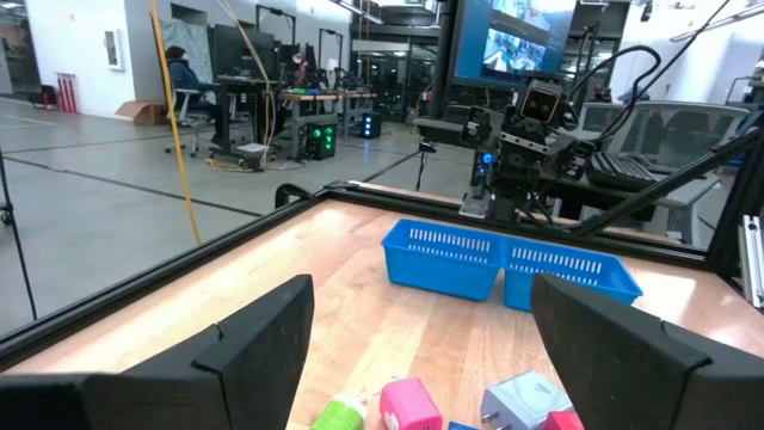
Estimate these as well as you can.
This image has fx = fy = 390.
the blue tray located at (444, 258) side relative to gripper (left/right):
Right
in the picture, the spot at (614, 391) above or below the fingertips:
Below
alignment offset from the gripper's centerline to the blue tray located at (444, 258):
Right by 2.3 inches, down by 5.8 inches
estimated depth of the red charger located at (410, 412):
10.5 inches
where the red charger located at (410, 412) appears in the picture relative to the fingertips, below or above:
Below
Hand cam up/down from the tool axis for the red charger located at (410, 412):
Down
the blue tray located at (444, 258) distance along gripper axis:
12.7 inches
